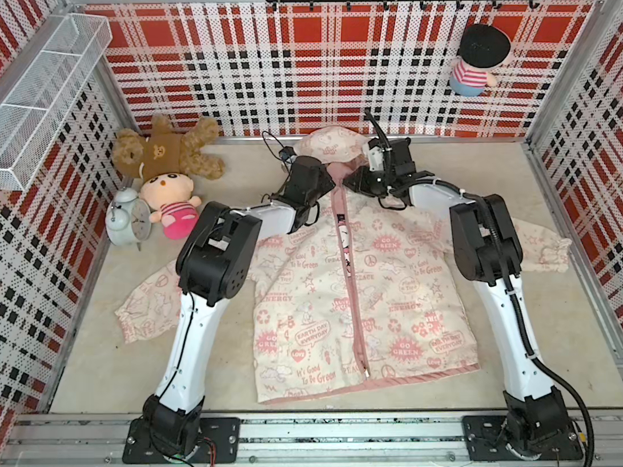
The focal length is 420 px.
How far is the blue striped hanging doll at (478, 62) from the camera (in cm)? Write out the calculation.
Physical size ≈ 16.7 cm
Endpoints: (466, 97), (490, 26)
Size in pixels = √((490 - 466)² + (97 - 26)²) = 75 px
Distance from the camera = focal length · physical size / size in pixels = 420 · 16.7 / 75 = 93.5 cm
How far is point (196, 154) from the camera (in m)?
1.125
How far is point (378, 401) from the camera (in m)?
0.798
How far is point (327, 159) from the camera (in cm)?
114.8
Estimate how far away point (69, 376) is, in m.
0.827
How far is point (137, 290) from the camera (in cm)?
92.7
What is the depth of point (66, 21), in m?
0.881
